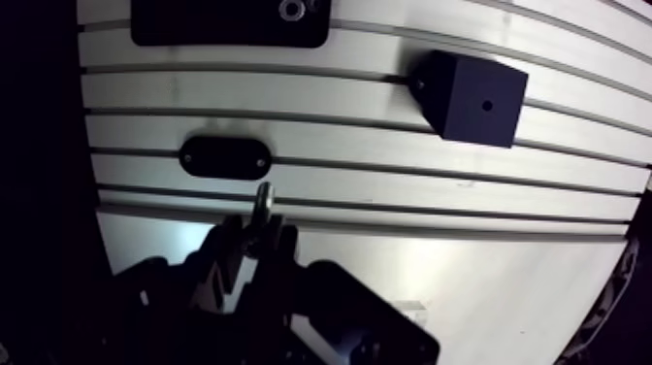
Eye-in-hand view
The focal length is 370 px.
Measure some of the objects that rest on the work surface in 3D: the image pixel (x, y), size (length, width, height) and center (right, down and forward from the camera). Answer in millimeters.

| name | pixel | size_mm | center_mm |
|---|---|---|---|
| black box | [464, 98] | [94, 76, 74] | [132, -87, 336] |
| black oval plate | [205, 156] | [103, 42, 18] | [-109, -28, 391] |

